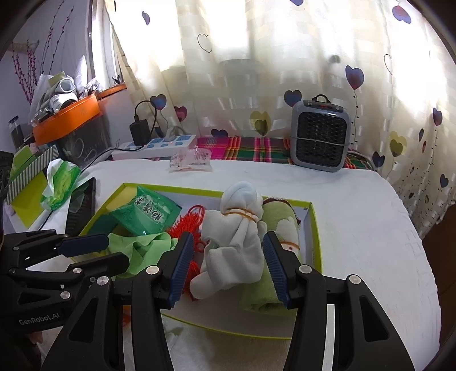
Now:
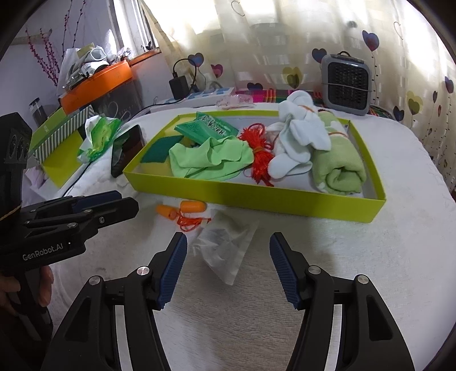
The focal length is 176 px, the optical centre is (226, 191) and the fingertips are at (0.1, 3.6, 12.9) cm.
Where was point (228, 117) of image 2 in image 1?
[170, 193]
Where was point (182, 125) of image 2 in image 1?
[115, 211]
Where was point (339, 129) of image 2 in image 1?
[287, 233]
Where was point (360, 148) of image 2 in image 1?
[314, 246]
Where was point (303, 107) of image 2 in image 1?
[238, 212]
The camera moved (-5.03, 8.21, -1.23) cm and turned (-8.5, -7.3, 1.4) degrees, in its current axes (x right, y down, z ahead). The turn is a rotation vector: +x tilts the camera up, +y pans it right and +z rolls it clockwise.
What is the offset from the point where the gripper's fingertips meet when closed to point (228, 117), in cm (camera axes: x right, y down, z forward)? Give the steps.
In image 1: (170, 193)
Lens distortion: too large to triangulate
Depth ≈ 25.2 cm
Right of the camera ≈ 0.3 cm
Down from the camera ≈ -11.3 cm
From the fingertips = (right, down, depth) − fingertips = (0.3, -11.3, 25.2) − (0.1, 3.6, 12.9) = (0.2, -14.9, 12.3) cm
If I closed now, would that point be between the fingertips? no
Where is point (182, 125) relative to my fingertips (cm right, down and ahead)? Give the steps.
In image 1: (115, 211)
Lens distortion: too large to triangulate
Depth ≈ 20.3 cm
Right of the camera ≈ -5.6 cm
Down from the camera ≈ -8.3 cm
From the fingertips = (right, down, depth) − fingertips = (-5.6, -8.3, 20.3) − (0.1, 3.6, 12.9) = (-5.7, -11.9, 7.4) cm
If I closed now, would that point be between the fingertips? no
